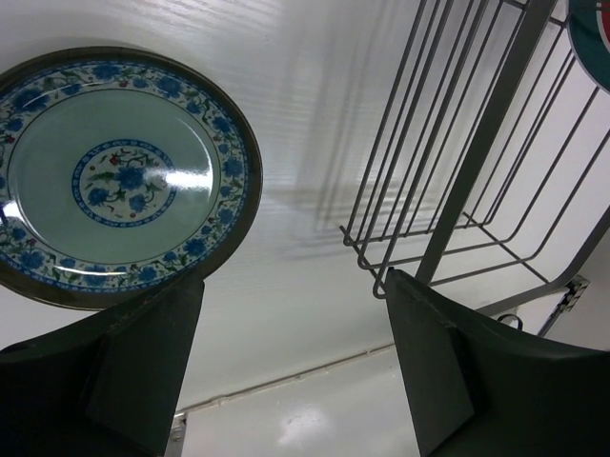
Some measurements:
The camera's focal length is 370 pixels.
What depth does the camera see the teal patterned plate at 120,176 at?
203 millimeters, roughly.

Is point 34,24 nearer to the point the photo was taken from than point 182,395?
yes

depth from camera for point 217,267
Maybe 252 millimeters.

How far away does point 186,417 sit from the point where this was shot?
Looks like 343 millimeters.

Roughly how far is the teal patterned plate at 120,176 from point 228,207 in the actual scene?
My estimate is 67 millimeters.

